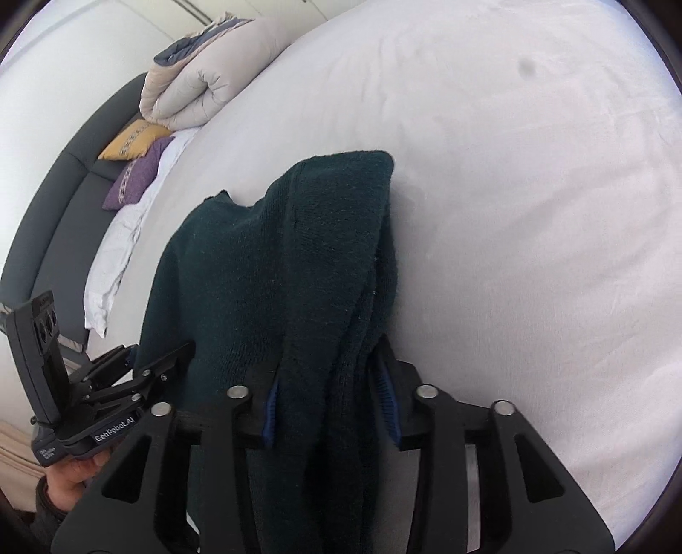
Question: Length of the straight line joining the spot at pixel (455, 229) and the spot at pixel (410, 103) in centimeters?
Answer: Approx. 12.3 cm.

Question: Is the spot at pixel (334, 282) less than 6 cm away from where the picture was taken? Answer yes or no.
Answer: No.

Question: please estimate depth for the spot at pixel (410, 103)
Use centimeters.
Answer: Approx. 16.1 cm.

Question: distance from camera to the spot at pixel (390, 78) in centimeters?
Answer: Approx. 19.6 cm.

